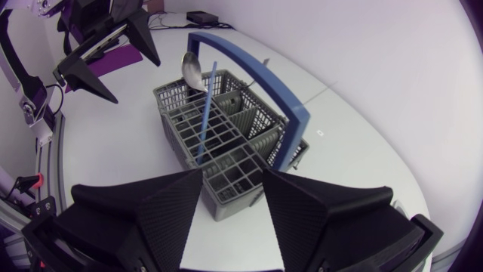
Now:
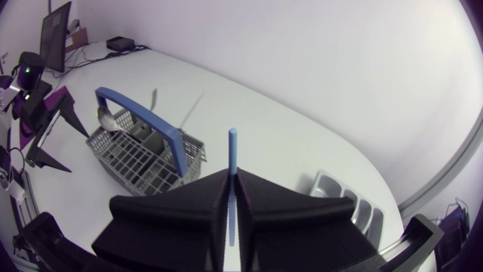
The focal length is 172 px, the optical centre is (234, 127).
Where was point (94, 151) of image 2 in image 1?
[160, 104]
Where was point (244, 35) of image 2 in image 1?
[342, 37]
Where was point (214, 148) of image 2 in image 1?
hidden
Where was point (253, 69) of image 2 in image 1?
[345, 75]
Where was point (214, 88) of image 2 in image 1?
[303, 84]
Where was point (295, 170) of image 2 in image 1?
hidden
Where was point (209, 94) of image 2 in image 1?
[298, 88]
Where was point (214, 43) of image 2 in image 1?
[309, 38]
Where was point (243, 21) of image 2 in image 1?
[343, 22]
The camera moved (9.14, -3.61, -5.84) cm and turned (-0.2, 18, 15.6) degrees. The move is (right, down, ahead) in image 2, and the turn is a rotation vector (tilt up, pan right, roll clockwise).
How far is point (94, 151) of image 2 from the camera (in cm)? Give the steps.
Same point in image 1: (160, 104)
Lens distortion: too large to triangulate
Depth ~ 24.6 cm
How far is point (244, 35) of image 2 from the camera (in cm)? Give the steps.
Same point in image 1: (342, 37)
Lens distortion: too large to triangulate
Depth ~ 61.2 cm
